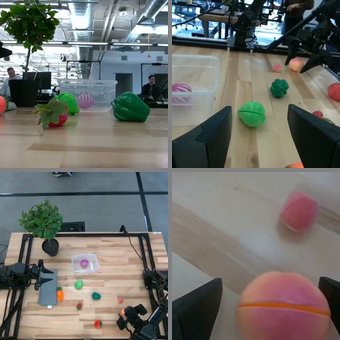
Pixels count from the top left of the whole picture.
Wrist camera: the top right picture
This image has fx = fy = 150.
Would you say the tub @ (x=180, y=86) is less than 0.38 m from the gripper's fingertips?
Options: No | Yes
Yes
